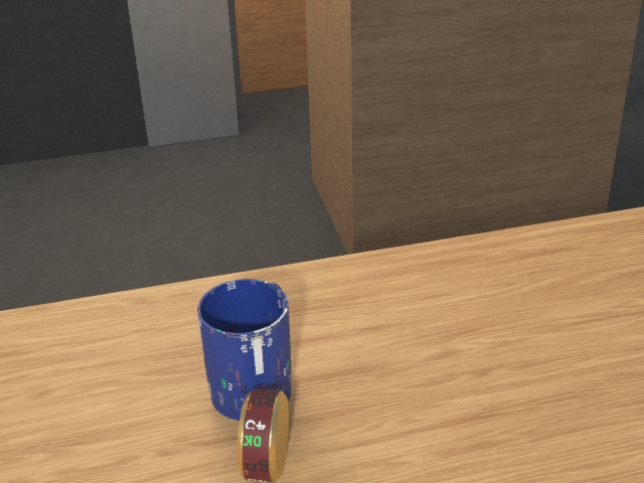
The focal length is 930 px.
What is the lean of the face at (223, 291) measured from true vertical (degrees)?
1
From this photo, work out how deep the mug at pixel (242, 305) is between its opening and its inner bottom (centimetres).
11
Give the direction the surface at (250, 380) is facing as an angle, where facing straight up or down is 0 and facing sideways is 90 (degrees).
89
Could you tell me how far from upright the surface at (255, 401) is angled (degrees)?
89
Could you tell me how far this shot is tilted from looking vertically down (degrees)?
56
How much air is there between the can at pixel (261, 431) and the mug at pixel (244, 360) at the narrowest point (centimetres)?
2
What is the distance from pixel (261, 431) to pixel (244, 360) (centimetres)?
9
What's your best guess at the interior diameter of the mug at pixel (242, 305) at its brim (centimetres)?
9
